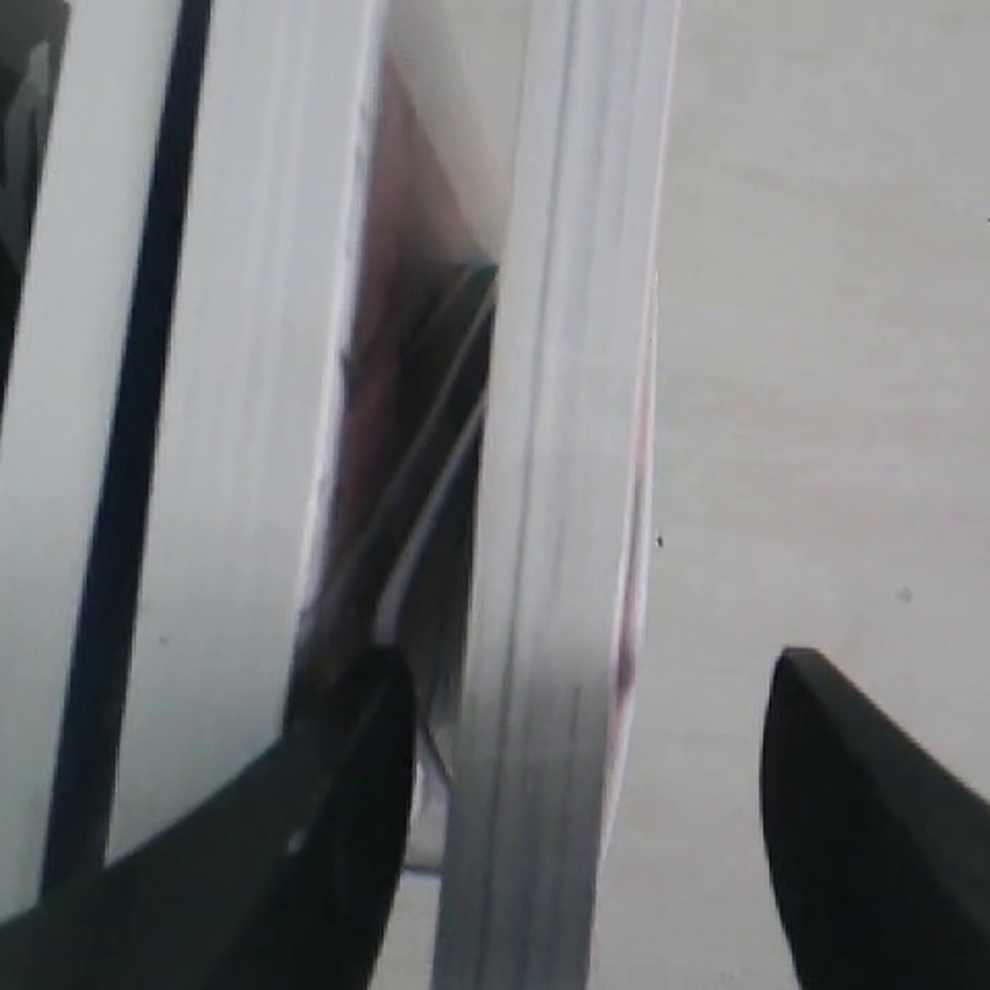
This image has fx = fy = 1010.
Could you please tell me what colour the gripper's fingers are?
Black

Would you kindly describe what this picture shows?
A close-up view shows two gripper fingers reaching towards long, pale, book-like objects that stand side by side near a plain, light-coloured surface.

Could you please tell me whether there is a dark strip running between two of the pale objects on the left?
Yes, a dark strip runs between two of the pale objects on the left.

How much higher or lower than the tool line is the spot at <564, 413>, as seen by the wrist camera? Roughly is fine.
Up 0.04 m.

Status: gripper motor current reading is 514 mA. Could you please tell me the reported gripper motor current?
514 mA

